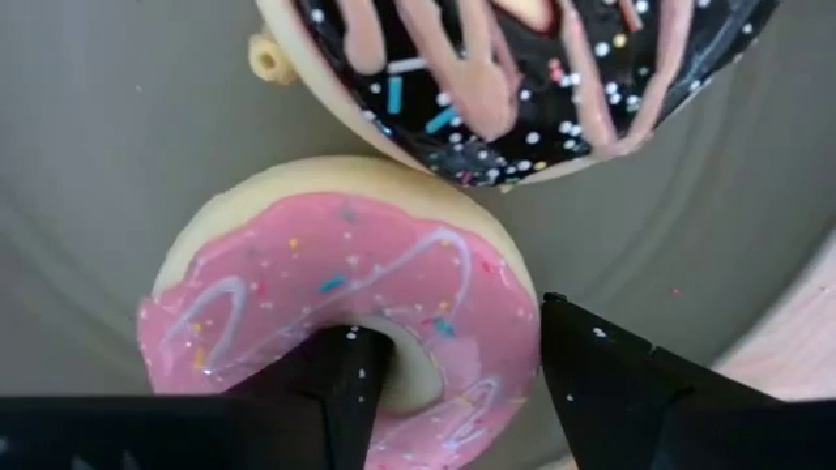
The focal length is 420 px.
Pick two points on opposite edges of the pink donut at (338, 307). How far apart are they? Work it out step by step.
Actual size: about 8.0 cm
Opposite edges: (176, 241), (537, 374)
Size in pixels = sqrt((537 - 176)^2 + (374 - 241)^2) = 385 px
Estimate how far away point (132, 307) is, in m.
0.104
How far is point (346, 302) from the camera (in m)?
0.078
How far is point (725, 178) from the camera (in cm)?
10.3
